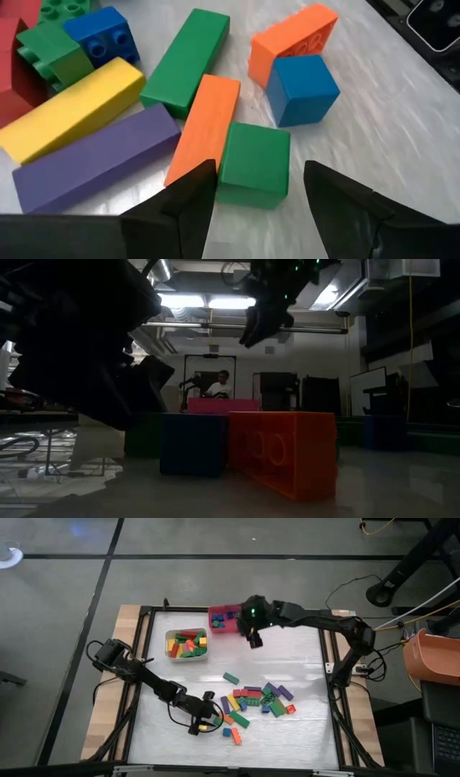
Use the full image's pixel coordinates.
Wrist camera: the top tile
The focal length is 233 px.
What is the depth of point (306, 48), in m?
0.16
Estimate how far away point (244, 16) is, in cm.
20.4
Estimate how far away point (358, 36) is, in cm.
20.1
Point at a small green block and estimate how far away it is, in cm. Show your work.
Location: (254, 164)
Endpoints: (249, 205), (261, 126)
Apparent size = √((261 - 249)² + (205 - 126)²) = 80 px
Actual size ≈ 3.8 cm
Depth = focal length × actual size / apparent size = 233 × 3.8 / 80 = 11.1 cm
